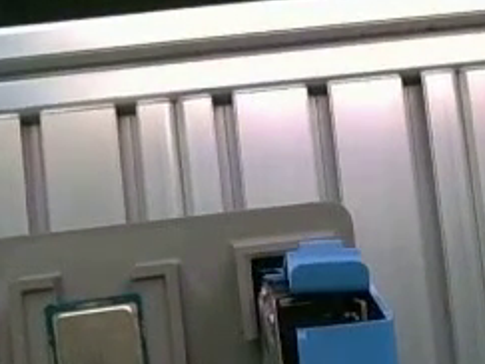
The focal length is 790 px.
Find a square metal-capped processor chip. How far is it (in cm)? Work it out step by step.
Position in the image: (96, 335)
Opposite edges: (53, 354), (142, 342)
Span in pixels = √((142 − 53)² + (354 − 342)²) = 90 px
Actual span ≈ 3.4 cm
Depth = focal length × actual span / span in pixels = 790 × 3.4 / 90 = 29.8 cm
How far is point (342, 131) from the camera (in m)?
0.327
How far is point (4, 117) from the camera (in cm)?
32.3
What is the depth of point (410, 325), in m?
0.321
